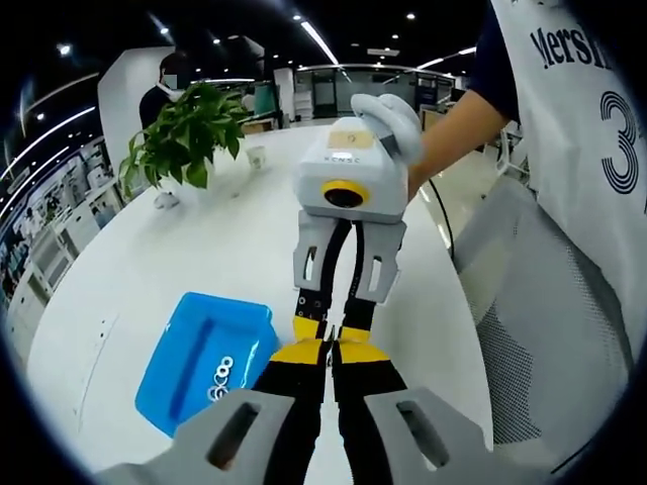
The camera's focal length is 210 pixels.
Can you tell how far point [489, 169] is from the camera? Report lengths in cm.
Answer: around 309.4 centimeters
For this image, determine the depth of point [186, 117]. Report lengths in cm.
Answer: around 33.9 centimeters
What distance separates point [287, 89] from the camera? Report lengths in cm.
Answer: around 488.3 centimeters
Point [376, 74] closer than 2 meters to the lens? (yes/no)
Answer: no
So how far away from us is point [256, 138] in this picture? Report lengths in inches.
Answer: around 50.1 inches
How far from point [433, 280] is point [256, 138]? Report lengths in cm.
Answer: around 140.9 centimeters
